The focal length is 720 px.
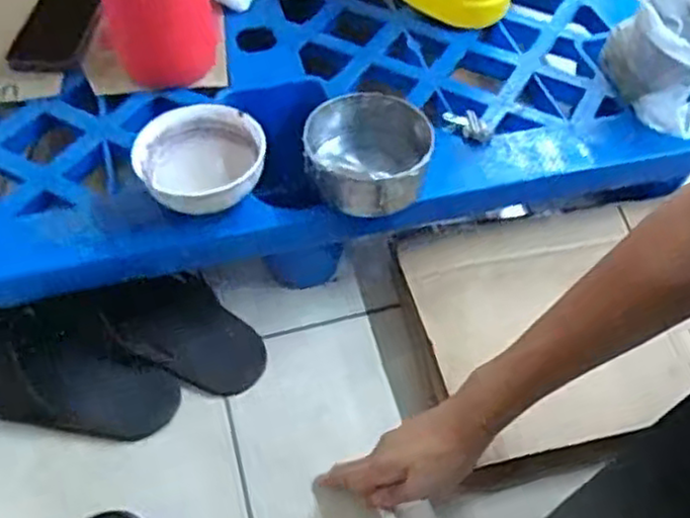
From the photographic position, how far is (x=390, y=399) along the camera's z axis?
733mm

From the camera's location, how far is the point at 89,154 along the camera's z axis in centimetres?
72.5

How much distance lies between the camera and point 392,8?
2.907ft

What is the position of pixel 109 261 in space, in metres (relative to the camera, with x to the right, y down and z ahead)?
(-0.207, 0.002, 0.641)

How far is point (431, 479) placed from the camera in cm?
55.1

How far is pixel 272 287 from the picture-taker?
78.4 cm

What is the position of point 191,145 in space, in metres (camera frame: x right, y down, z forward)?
(-0.142, -0.105, 0.671)

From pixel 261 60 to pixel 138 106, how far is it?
151 millimetres

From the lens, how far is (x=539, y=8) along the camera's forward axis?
916mm

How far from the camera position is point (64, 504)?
64.8cm

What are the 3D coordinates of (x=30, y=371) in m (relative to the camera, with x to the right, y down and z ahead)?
(-0.287, 0.103, 0.670)

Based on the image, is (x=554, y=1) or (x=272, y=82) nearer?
(x=272, y=82)

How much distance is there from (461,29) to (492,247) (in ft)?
0.94

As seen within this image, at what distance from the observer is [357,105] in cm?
71.3

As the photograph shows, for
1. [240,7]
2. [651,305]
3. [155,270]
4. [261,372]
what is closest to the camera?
[651,305]

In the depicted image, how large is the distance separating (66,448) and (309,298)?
0.28 meters

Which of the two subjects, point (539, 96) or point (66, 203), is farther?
point (539, 96)

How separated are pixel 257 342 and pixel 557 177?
0.35 metres

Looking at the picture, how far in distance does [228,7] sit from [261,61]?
0.10 metres

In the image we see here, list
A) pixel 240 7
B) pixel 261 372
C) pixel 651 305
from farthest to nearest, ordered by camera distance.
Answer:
1. pixel 240 7
2. pixel 261 372
3. pixel 651 305

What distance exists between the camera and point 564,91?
31.62 inches

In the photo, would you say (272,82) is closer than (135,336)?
No

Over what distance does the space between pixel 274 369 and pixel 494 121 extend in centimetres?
34.7
